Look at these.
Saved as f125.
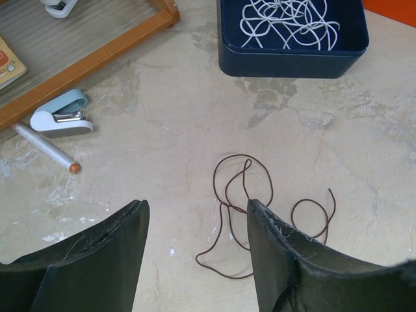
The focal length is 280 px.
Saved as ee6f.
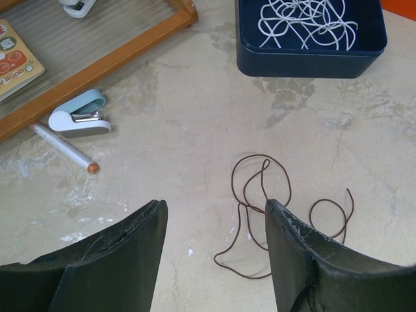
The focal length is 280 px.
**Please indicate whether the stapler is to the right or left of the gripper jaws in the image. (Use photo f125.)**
left

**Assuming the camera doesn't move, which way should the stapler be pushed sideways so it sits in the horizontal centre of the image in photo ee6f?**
right

